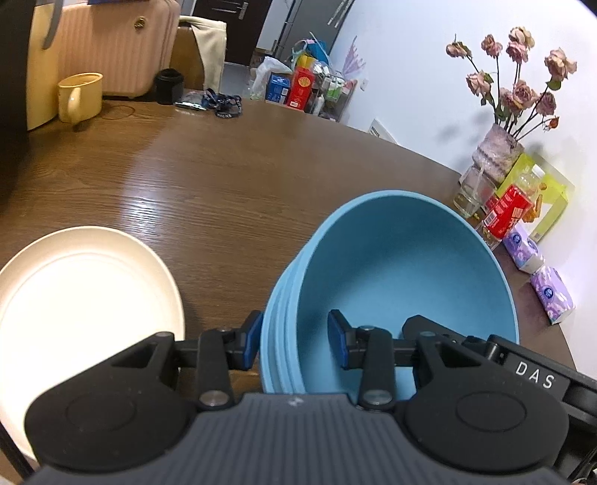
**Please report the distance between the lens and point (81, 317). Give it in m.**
0.177 meters

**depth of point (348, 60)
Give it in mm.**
2025 millimeters

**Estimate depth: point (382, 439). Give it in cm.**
4.4 centimeters

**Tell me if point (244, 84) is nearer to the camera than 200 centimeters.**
No

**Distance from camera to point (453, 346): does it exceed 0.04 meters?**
Yes

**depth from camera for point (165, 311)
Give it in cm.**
19.1 centimeters

